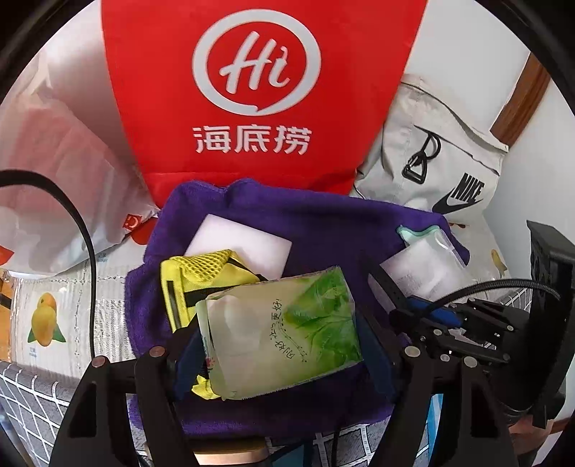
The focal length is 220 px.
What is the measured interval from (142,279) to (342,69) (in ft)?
0.69

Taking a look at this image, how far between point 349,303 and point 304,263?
104mm

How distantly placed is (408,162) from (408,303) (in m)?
0.15

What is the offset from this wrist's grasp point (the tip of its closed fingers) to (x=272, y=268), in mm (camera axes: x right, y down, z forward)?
(-8, -20, 41)

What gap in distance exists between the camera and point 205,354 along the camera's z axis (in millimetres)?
88

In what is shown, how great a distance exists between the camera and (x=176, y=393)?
0.196ft

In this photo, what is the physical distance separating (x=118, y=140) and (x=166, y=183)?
2.90 inches

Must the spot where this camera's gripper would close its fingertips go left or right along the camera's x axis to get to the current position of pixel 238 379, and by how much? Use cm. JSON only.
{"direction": "left", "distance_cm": 1.9}

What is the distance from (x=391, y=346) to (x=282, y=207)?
0.559 feet

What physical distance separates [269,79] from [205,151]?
3.22 inches

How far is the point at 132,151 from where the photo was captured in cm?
15.3

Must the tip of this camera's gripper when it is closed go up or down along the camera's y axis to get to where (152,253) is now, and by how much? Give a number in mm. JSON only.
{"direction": "up", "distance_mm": 32}

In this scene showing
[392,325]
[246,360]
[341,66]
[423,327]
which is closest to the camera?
[246,360]

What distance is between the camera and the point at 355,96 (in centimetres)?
13.4

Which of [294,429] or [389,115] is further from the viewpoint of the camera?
[389,115]

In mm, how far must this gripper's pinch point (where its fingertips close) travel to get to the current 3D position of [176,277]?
73

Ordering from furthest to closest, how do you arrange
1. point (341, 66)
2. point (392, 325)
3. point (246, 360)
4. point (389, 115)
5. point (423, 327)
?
point (389, 115) → point (392, 325) → point (423, 327) → point (341, 66) → point (246, 360)

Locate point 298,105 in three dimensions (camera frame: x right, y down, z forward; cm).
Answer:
(1.1, -10.8, 14.0)

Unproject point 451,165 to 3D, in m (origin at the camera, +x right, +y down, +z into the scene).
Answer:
(0.210, -0.106, 0.202)

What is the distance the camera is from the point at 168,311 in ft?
0.43

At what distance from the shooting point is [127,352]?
0.478 feet

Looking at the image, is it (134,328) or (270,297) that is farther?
(134,328)

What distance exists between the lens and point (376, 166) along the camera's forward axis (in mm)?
235

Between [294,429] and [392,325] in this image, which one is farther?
[392,325]

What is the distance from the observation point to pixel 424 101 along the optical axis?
0.17 m

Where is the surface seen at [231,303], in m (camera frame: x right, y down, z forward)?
(-0.023, 0.024, 0.094)

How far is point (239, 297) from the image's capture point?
9.6cm
